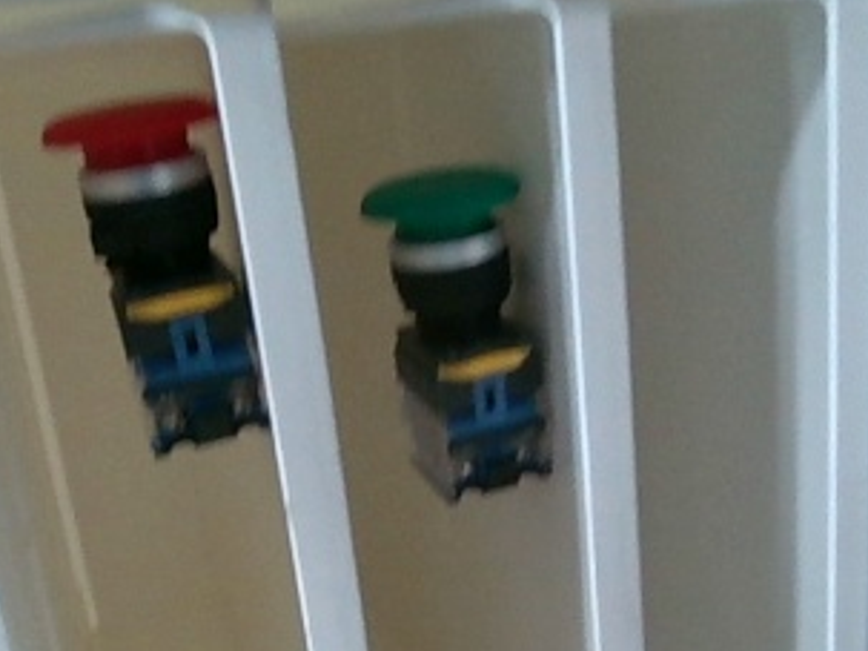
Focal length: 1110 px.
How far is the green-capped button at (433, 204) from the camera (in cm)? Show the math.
Real size ≈ 3.7 cm
Edge pixels: (362, 214), (515, 194)
Size in pixels = √((515 - 362)² + (214 - 194)²) = 154 px
Depth = focal length × real size / size in pixels = 1110 × 3.7 / 154 = 26.7 cm
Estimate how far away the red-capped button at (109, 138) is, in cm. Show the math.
Real size ≈ 3.2 cm
Edge pixels: (48, 149), (192, 124)
Size in pixels = √((192 - 48)² + (149 - 124)²) = 146 px
Depth = focal length × real size / size in pixels = 1110 × 3.2 / 146 = 24.3 cm
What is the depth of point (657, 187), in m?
0.335
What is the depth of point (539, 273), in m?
0.263
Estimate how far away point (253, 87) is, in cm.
19.3
